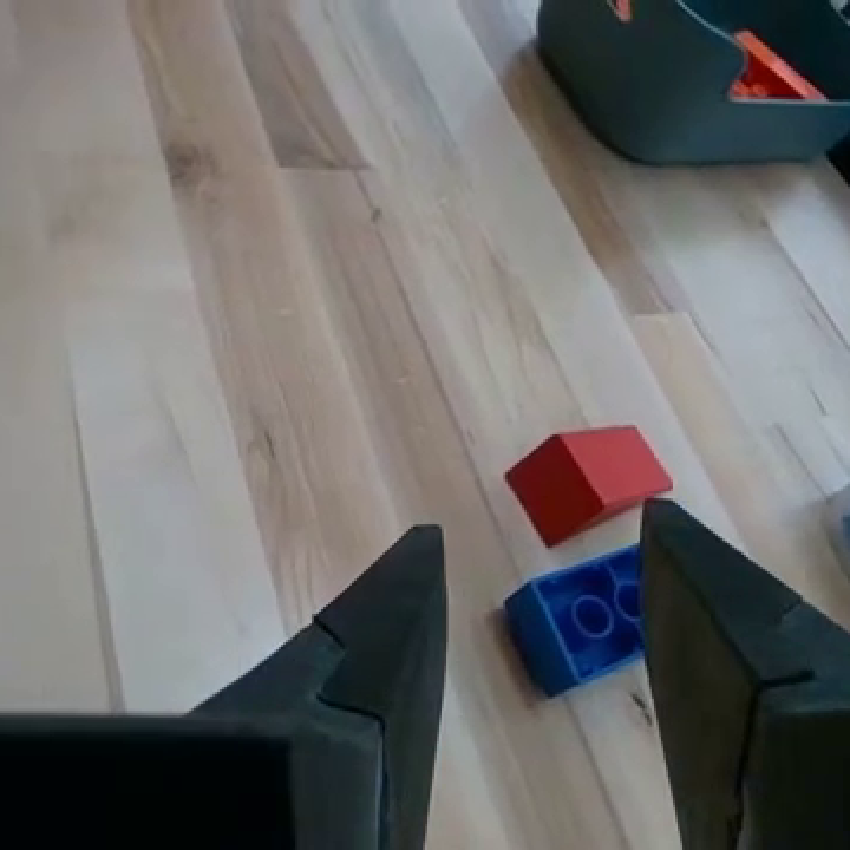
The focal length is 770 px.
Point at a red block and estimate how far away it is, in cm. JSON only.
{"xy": [586, 475], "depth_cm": 24.6}
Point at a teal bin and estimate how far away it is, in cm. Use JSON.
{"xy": [645, 69], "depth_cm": 35.4}
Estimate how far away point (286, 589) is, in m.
0.218
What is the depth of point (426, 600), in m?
0.081
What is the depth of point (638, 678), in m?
0.243
